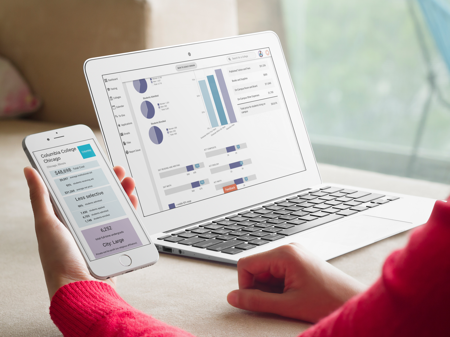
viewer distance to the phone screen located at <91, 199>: 53 centimetres.
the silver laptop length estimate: 35 centimetres.
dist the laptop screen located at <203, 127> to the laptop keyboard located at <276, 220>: 13 centimetres.
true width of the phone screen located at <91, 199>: 5 centimetres.
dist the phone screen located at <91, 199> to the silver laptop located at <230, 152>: 19 centimetres.
